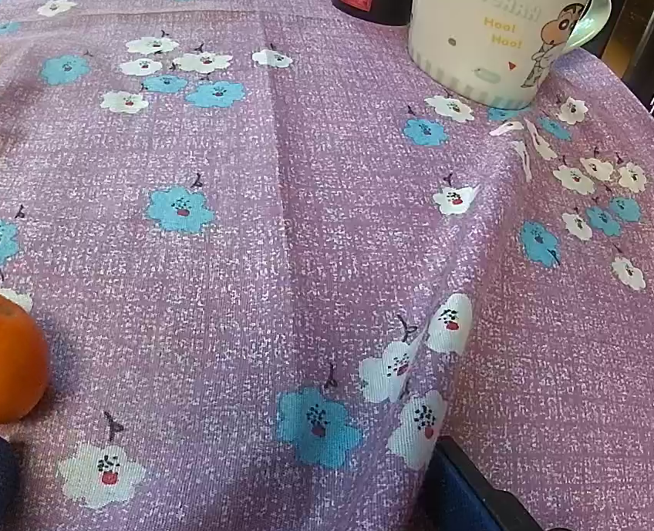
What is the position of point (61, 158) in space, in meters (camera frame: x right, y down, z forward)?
(-0.099, -0.043, 0.158)

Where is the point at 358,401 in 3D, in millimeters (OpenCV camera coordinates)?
(9, 36, 123)

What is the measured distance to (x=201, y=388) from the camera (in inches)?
4.55

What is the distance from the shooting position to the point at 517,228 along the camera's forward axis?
0.180m

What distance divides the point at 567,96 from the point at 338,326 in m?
0.232

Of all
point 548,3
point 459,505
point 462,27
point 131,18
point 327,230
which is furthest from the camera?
point 131,18

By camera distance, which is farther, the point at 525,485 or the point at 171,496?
the point at 525,485

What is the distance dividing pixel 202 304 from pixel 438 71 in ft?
0.614

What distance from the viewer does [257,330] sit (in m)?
0.129

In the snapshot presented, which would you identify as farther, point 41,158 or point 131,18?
point 131,18

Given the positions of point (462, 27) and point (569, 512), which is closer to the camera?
point (569, 512)

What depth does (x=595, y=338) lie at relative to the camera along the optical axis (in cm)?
15.6

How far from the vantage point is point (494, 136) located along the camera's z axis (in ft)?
0.696

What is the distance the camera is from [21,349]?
3.56 inches

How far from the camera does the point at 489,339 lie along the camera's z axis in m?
0.144

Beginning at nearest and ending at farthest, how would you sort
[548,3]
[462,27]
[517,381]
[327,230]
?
[517,381]
[327,230]
[548,3]
[462,27]

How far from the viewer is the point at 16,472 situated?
88 millimetres

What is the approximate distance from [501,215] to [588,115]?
0.161m

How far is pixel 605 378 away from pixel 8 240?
0.211 metres

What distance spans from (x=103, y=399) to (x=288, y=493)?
0.053 meters

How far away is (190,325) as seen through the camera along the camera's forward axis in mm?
126

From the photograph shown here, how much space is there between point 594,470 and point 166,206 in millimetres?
165

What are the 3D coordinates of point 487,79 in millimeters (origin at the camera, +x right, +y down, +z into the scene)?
(88, -96, 227)
